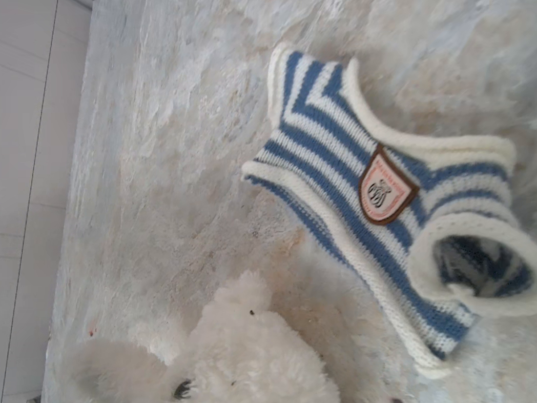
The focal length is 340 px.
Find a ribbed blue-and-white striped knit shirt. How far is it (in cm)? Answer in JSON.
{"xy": [332, 166], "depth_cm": 21.6}
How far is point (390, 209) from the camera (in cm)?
18.7
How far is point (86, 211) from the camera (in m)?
0.546
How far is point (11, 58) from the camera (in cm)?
60.8
